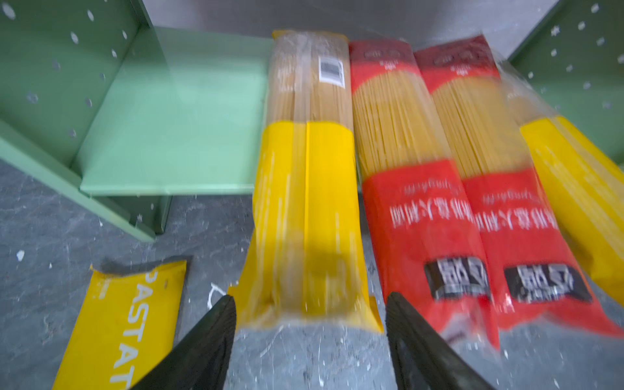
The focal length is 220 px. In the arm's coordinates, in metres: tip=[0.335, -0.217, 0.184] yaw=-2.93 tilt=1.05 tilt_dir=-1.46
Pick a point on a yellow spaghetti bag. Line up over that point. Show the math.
Yellow spaghetti bag: at (302, 282)
Spot straight below the gripper: (306, 313)
Offset right in the image: about -0.003 m
Offset up in the image: about 0.013 m
Image right, in the arm's axes = (cos(yaw), sin(yaw)) = (cos(-2.93), sin(-2.93)) = (-0.978, -0.210)
Image up, in the arm's axes = (-sin(yaw), cos(yaw)) = (0.210, -0.978)
Move = offset right * image right + offset up * image up = -0.003 * (-0.978, -0.210) + 0.013 * (0.210, -0.978) = (0.006, -0.012) m
Goal = tip + move = (0.335, -0.217) + (0.006, -0.012) = (0.341, -0.229) m
Length of the move = sqrt(0.006^2 + (-0.012)^2) = 0.013 m
Lined up before moving (within 0.02 m)? 0.013 < 0.02, so yes
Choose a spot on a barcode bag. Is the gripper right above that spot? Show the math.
Barcode bag: at (538, 280)
Spot straight below the gripper: (306, 313)
Offset right in the image: about 0.141 m
Offset up in the image: about 0.017 m
Image right, in the arm's axes = (cos(yaw), sin(yaw)) = (cos(-2.93), sin(-2.93)) = (-0.978, -0.210)
Image up, in the arm's axes = (-sin(yaw), cos(yaw)) = (0.210, -0.978)
Move = offset right * image right + offset up * image up = 0.141 * (-0.978, -0.210) + 0.017 * (0.210, -0.978) = (-0.134, -0.046) m
Goal = tip + move = (0.335, -0.217) + (-0.134, -0.046) = (0.201, -0.263) m
Length of the move = sqrt((-0.134)^2 + (-0.046)^2) = 0.142 m
Lined up (within 0.02 m)? 0.142 >= 0.02, so no
